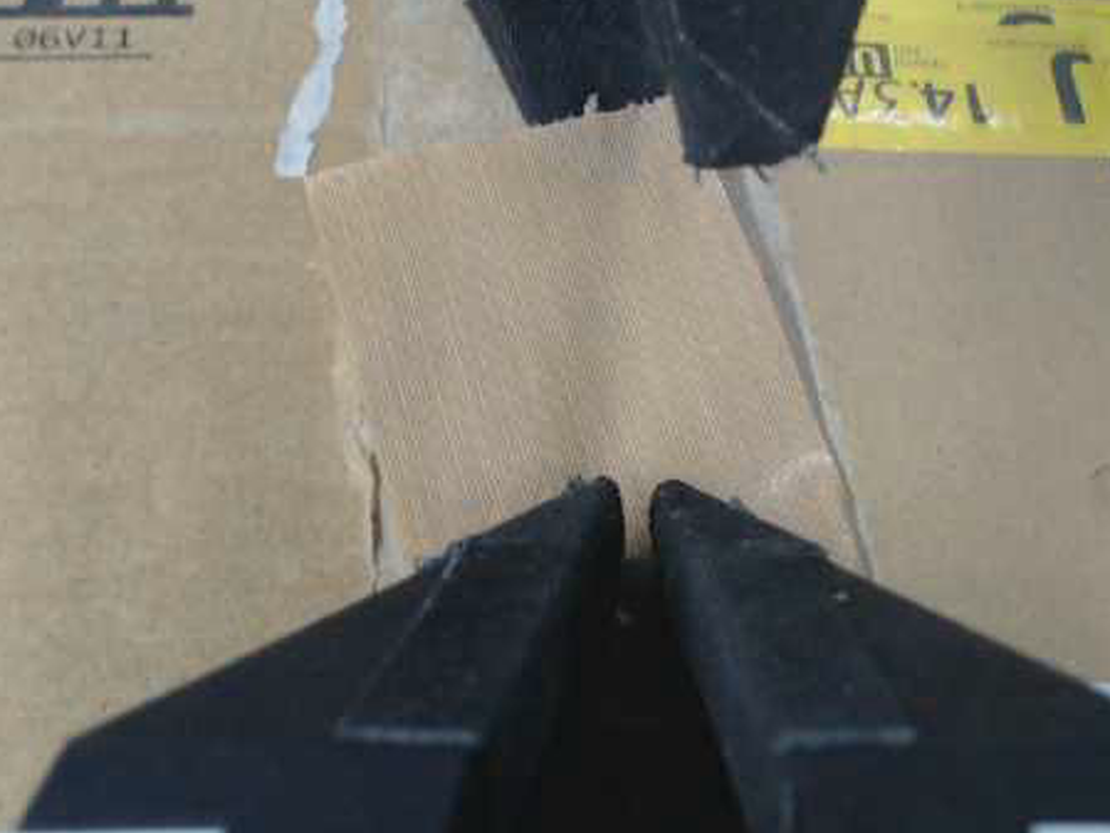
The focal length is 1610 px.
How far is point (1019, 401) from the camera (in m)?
0.189
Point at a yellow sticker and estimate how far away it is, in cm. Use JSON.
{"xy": [997, 85], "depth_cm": 21.8}
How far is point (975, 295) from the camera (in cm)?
19.7
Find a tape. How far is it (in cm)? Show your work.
Location: (535, 334)
Edge pixels: (363, 416), (780, 321)
Size in the image = sqrt((780 - 363)^2 + (416 - 321)^2) = 428 px
Actual size ≈ 5.0 cm
Depth = focal length * actual size / size in the image = 1610 * 5.0 / 428 = 18.8 cm
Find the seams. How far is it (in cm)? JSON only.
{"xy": [794, 372], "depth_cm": 18.5}
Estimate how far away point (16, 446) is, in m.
0.176
